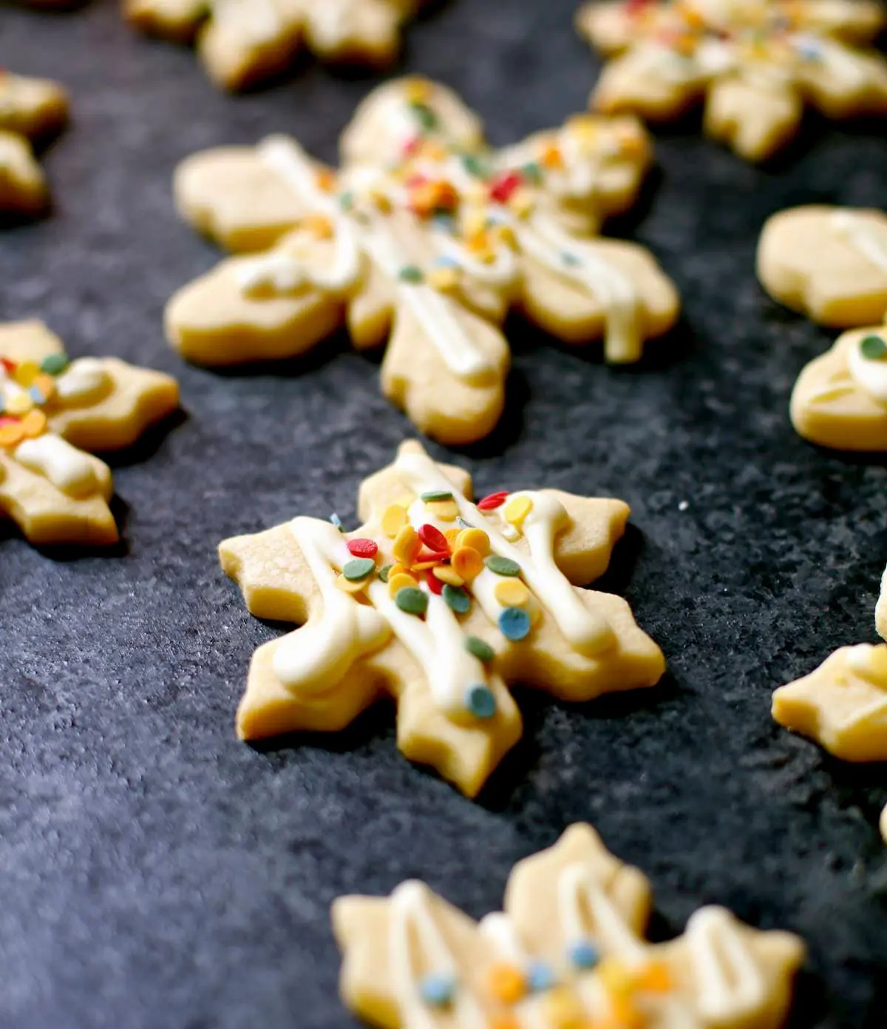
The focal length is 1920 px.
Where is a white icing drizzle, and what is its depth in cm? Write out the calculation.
Location: (384, 258)
Opposite edges: (271, 139), (486, 371)
Span in the image = sqrt((486 - 271)**2 + (371 - 139)**2) = 316 px
Actual span ~ 5.1 cm
Distance = focal length * actual span / span in the image = 1920 * 5.1 / 316 = 31.0 cm
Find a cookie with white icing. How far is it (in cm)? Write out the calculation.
Location: (421, 252)
Opposite edges: (170, 301), (640, 248)
Span in the image = sqrt((640 - 170)**2 + (301 - 248)**2) = 473 px
Actual span ~ 7.6 cm
Distance = focal length * actual span / span in the image = 1920 * 7.6 / 473 = 30.8 cm
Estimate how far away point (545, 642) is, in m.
0.260
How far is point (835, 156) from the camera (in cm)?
34.5
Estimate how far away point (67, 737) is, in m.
0.261
